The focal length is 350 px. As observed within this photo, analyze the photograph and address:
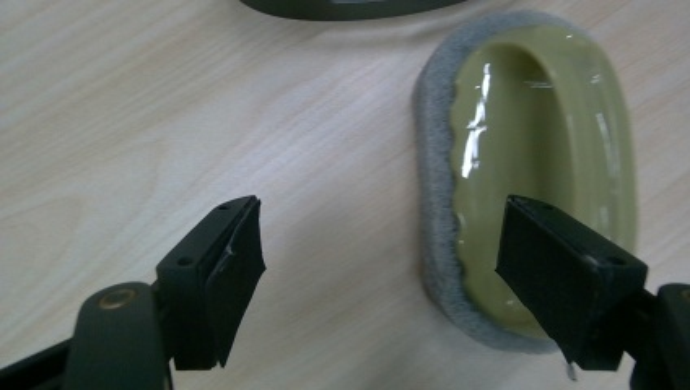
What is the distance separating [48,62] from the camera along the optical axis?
0.150 metres

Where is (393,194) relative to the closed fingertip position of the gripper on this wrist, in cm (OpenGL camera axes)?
(1.2, 0.8, -4.4)

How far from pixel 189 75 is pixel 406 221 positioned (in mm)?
115

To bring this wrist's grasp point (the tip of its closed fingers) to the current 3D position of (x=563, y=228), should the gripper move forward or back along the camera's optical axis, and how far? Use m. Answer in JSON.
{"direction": "back", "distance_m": 0.035}

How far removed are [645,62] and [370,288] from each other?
0.169 m

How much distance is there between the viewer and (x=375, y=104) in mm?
159

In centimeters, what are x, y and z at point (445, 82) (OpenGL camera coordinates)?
(3.9, 4.5, -13.9)

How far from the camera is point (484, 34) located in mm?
139

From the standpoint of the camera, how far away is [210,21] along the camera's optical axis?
0.155 metres

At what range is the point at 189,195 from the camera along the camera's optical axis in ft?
0.499

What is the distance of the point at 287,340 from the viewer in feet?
0.501

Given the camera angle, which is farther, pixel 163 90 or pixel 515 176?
pixel 163 90

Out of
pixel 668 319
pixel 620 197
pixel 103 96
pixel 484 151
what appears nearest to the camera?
pixel 668 319

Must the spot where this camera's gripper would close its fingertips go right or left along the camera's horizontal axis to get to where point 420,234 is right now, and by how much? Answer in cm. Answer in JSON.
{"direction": "right", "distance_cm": 2.4}

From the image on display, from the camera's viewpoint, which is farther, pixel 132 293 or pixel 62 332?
pixel 62 332

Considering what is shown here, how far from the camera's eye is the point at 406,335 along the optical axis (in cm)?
15.6

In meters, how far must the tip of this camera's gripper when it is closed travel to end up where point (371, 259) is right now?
0.048

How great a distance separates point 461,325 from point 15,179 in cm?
19.3

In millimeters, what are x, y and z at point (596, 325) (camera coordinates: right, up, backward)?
(49, -25, -68)

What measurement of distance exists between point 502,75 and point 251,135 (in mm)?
103

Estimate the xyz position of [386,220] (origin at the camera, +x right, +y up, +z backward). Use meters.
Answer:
(0.018, -0.011, -0.157)

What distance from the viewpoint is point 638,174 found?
16.5 centimetres

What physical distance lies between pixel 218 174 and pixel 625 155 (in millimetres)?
150

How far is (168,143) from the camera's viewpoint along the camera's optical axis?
0.500 ft

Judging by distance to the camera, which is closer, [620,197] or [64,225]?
[620,197]

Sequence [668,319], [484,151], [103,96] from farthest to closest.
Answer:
[103,96] → [484,151] → [668,319]

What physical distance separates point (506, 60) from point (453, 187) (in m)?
0.049
